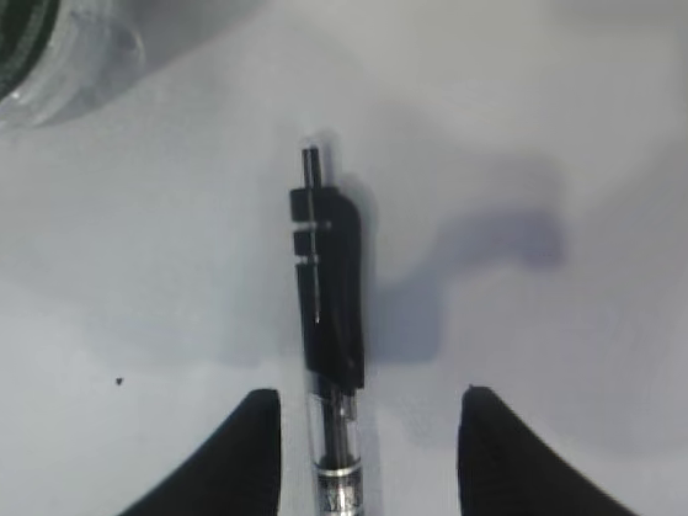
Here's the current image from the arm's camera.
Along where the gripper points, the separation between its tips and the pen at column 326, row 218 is 1.3 inches.
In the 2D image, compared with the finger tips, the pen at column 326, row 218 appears higher.
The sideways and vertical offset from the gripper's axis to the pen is 0.4 inches left and 1.4 inches up.
